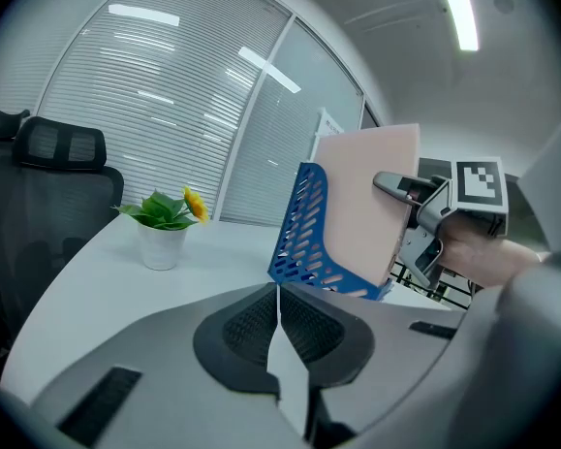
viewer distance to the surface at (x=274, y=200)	920 mm.
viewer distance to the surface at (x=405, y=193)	158 mm.
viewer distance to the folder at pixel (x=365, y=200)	224 mm.
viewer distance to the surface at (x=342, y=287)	225 mm.
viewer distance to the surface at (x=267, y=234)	763 mm.
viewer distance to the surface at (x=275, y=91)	669 mm.
